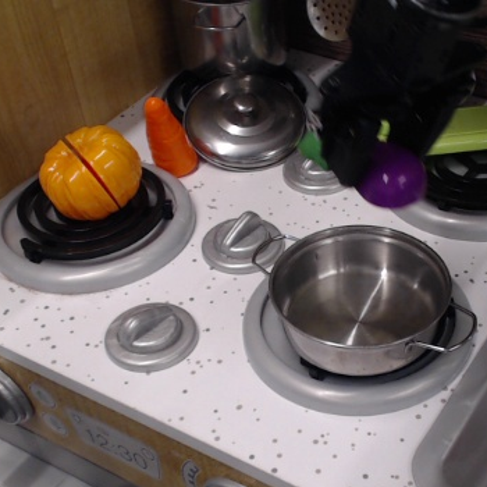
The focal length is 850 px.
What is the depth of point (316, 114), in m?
0.404
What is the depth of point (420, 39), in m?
0.385
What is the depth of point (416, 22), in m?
0.378
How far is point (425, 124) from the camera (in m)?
0.452
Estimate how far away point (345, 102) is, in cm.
40.7
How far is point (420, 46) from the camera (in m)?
0.389
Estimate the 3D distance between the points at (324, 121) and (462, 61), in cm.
8.2
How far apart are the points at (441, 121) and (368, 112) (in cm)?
5.5
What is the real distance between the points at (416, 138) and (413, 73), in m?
0.062
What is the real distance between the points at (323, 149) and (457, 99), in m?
0.074
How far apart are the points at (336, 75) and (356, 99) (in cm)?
1.7
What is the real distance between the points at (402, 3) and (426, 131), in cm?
8.4
